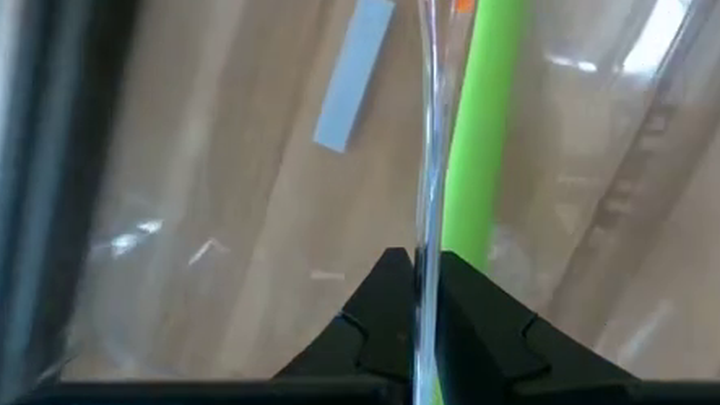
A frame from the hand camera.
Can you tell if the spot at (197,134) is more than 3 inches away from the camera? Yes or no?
Yes.
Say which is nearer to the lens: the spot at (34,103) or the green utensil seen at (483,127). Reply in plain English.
It looks like the green utensil seen at (483,127) is nearer.
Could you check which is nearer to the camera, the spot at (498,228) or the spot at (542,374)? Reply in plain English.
I'd say the spot at (542,374).
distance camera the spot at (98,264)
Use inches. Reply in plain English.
7.0 inches or so.
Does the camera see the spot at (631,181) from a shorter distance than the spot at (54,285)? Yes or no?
Yes.
